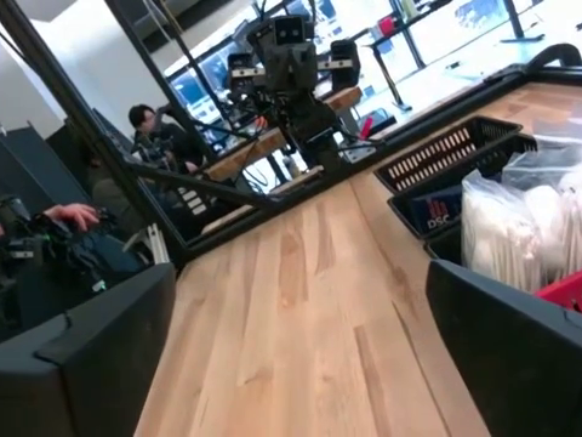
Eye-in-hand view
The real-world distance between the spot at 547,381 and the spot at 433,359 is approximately 10.1 inches.
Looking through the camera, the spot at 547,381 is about 2.8 inches away.
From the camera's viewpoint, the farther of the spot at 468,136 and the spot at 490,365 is the spot at 468,136.
